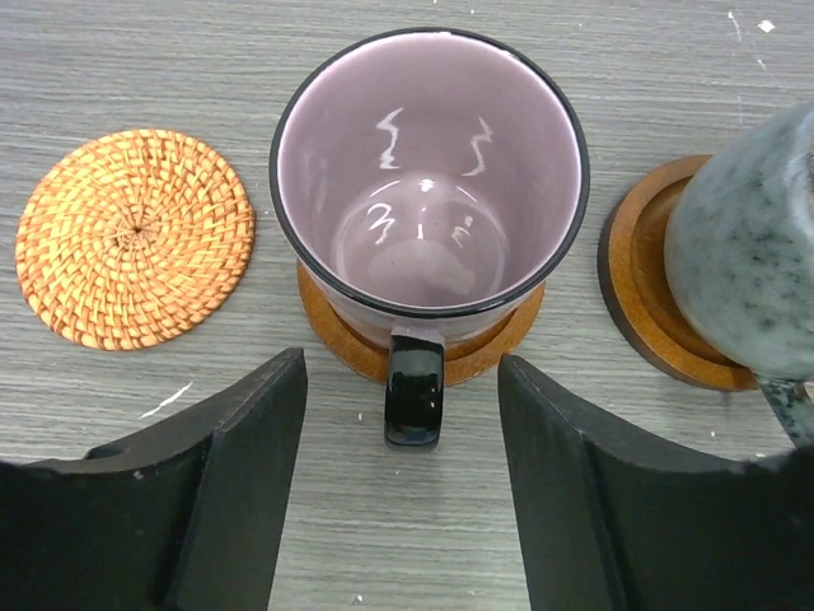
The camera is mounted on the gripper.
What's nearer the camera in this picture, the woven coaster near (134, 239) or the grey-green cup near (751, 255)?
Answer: The grey-green cup
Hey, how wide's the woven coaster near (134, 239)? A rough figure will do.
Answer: 11 cm
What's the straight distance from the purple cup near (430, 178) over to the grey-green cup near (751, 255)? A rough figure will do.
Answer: 11 cm
